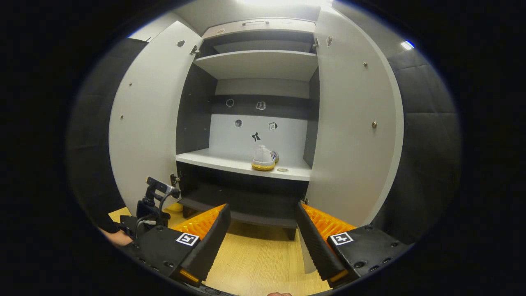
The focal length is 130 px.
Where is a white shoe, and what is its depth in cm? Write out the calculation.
Location: (265, 159)
Opposite edges: (254, 154), (274, 165)
Size in the image = √((274 − 254)² + (165 − 154)²) = 23 px
Actual size ≈ 6.7 cm
Distance from the camera = focal length × actual size / size in the image = 130 × 6.7 / 23 = 37.9 cm
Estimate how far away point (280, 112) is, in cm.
58.3
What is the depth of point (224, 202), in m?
0.435
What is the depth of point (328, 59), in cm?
20.9
